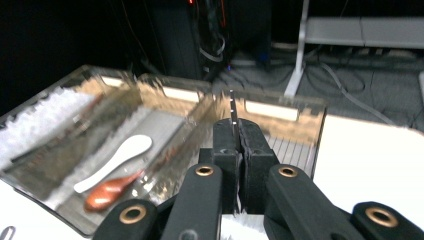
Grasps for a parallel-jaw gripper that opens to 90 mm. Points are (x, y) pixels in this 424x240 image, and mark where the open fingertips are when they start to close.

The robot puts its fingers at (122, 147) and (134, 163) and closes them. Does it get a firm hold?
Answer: Yes

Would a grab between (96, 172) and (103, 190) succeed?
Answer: No

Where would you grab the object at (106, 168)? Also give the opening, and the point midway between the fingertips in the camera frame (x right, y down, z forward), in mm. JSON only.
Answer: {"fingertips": [[112, 156], [121, 171]], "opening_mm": 43, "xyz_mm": [-159, 73, 362]}

